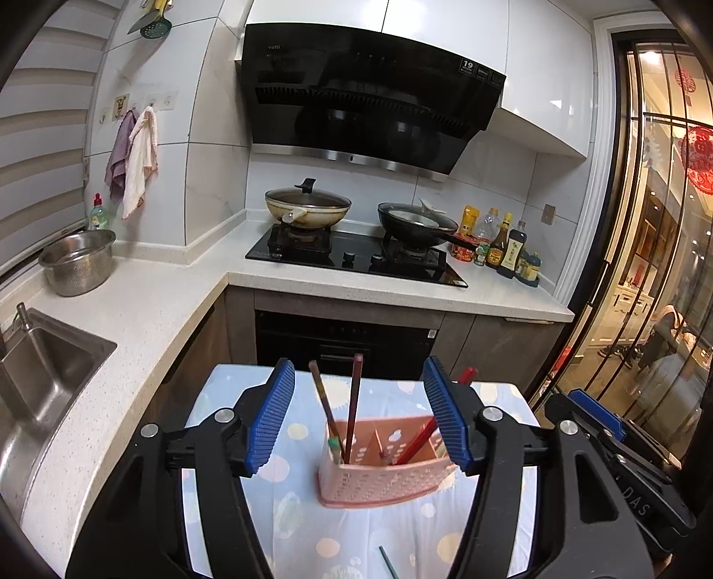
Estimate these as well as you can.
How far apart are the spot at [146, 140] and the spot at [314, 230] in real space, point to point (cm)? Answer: 69.5
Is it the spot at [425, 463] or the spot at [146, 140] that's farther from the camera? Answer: spot at [146, 140]
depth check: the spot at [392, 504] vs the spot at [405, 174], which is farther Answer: spot at [405, 174]
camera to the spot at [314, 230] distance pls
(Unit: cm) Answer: 102.8
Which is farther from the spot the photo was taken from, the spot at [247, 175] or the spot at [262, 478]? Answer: spot at [247, 175]
